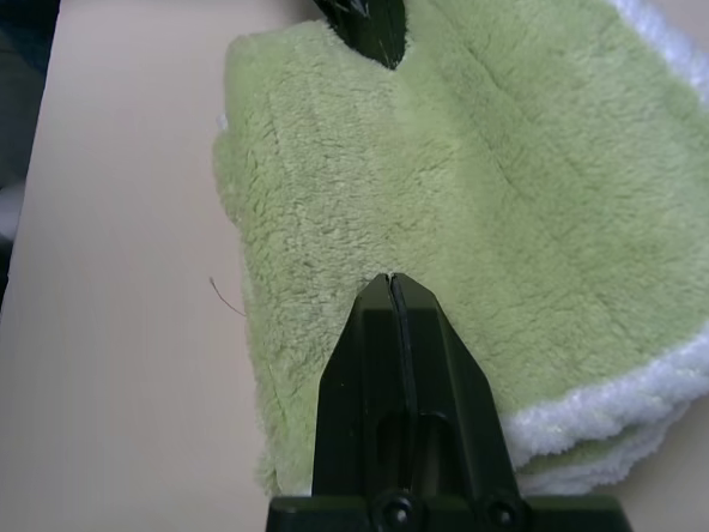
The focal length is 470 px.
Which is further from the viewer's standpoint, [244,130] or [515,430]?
[244,130]

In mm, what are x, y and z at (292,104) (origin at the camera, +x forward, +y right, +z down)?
(155, -20, -53)

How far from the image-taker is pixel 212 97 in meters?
0.193

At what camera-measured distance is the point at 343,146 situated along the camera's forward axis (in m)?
0.149

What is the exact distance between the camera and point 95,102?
206 mm

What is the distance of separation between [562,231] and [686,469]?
0.065m

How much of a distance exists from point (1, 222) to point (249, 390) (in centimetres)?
27.7

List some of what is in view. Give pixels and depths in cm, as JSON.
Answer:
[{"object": "towel", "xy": [539, 192], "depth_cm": 12.4}]

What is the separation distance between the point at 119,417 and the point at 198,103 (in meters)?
0.124

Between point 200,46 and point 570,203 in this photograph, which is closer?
point 570,203

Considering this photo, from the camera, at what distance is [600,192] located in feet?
0.379

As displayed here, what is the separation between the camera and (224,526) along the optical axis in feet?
0.416

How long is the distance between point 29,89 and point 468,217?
138.1 cm

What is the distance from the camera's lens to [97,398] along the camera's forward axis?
0.487 ft

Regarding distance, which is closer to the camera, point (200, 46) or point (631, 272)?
point (631, 272)

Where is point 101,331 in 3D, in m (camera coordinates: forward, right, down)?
(0.158, -0.086, 0.022)

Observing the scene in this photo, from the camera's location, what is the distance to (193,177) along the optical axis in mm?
178

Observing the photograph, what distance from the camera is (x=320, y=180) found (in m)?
0.143
